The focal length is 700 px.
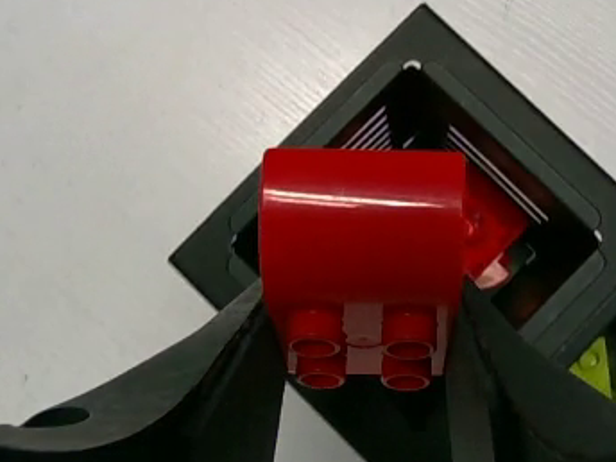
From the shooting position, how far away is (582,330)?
0.188 m

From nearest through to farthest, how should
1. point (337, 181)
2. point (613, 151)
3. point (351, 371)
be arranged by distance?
point (337, 181)
point (351, 371)
point (613, 151)

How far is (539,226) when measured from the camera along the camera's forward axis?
0.227 metres

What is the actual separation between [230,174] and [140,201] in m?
0.045

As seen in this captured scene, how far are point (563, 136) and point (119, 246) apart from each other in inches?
8.84

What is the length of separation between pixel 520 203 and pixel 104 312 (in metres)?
0.206

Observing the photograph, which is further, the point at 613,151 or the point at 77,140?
the point at 77,140

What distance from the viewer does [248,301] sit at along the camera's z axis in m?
0.129

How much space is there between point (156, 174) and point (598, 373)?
0.219 meters

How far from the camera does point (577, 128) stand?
31.8 cm

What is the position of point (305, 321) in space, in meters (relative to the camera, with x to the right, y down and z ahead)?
(0.000, 0.015, 0.118)

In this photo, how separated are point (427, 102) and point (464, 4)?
0.133 meters

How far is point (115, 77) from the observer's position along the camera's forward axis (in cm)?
35.2

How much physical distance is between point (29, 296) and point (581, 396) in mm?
315

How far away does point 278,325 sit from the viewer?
0.419 ft

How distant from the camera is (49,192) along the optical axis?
0.353 m

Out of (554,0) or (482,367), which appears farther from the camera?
(554,0)

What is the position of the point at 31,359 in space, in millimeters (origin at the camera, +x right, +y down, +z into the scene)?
(-128, 60, 348)

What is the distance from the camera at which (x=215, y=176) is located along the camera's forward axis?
342 mm

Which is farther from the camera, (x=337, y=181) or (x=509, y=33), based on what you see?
(x=509, y=33)

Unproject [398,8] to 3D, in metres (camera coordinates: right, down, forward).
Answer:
(0.044, -0.108, 0.335)

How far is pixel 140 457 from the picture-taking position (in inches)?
2.55

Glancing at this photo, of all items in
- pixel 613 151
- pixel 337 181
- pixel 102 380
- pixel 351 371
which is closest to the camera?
pixel 337 181
